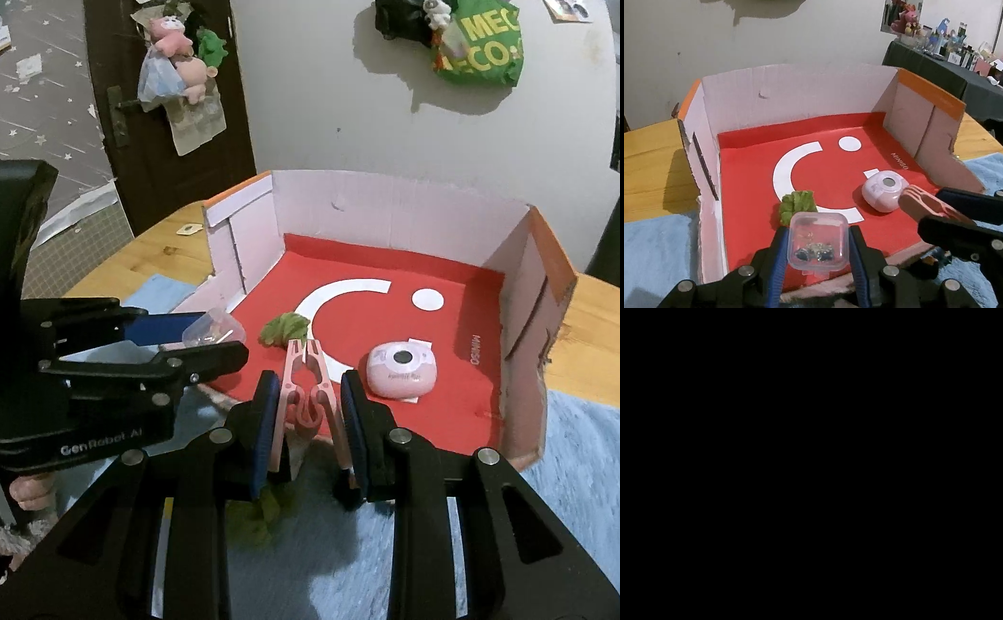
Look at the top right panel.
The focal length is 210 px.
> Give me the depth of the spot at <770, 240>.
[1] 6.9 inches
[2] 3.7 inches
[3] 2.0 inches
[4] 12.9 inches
[1] 6.9 inches
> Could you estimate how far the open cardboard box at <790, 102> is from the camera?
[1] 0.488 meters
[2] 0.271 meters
[2] 0.271 meters
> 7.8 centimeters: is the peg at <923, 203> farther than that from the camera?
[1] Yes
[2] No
[1] Yes
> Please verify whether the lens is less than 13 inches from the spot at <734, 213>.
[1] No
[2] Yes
[2] Yes
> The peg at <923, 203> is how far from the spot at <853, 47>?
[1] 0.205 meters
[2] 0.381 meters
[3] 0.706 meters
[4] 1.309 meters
[4] 1.309 meters
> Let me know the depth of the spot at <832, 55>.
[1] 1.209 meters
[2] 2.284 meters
[1] 1.209 meters
